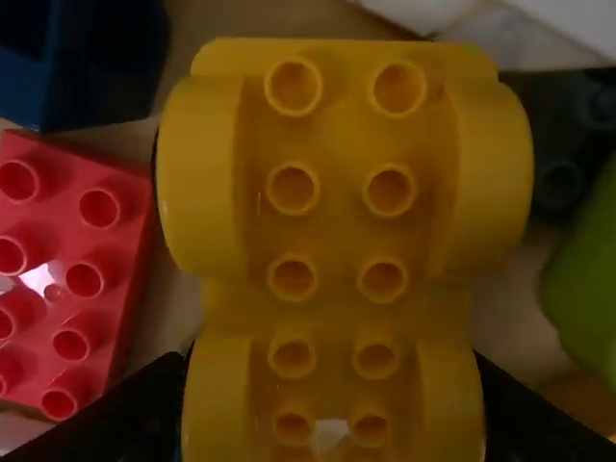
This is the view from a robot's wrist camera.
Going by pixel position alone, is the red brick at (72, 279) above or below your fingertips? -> Above
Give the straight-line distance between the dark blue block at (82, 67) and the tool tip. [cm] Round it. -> 8 centimeters
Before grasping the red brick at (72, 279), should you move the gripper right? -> No
